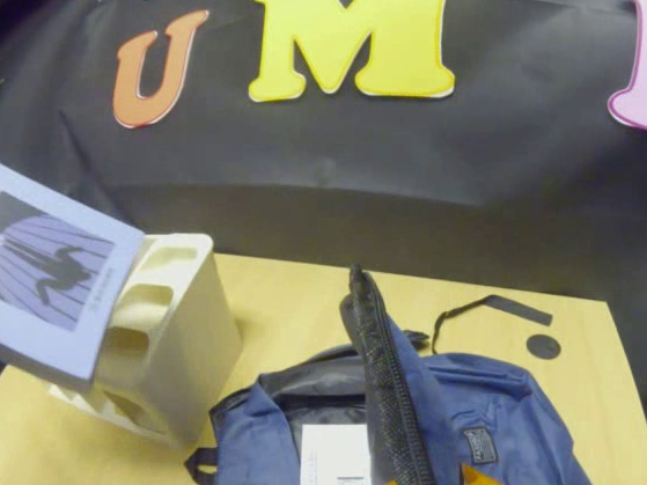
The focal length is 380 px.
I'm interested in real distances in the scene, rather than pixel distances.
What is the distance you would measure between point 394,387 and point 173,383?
0.363 metres

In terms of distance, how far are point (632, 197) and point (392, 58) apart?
0.426m

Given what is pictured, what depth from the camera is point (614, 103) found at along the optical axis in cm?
37.9

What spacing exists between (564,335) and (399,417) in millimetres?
534

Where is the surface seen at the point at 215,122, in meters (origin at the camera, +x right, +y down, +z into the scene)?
(-0.229, -0.281, 0.719)

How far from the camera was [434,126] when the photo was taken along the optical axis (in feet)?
1.755

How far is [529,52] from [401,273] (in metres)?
0.492

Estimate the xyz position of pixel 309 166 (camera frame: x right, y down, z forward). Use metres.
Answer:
(-0.030, -0.153, 0.664)

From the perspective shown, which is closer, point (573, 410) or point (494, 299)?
point (573, 410)

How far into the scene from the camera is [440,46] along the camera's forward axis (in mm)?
479

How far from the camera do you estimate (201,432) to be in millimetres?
437

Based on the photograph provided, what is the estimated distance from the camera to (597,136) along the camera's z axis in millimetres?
414

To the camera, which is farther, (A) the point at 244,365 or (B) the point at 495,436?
(A) the point at 244,365

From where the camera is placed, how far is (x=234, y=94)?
68.0 centimetres

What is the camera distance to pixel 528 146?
47.6 cm

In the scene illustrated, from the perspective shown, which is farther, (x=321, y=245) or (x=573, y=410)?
(x=321, y=245)

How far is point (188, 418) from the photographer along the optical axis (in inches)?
16.34

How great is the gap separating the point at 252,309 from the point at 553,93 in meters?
0.617

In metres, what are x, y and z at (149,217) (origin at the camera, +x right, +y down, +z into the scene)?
(-0.452, -0.101, 0.916)

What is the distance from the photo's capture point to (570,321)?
528 mm

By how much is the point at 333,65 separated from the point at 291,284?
45.6 centimetres

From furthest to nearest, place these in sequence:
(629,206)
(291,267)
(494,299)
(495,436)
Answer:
(291,267) > (494,299) > (629,206) > (495,436)

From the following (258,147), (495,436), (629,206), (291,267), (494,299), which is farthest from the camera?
(291,267)
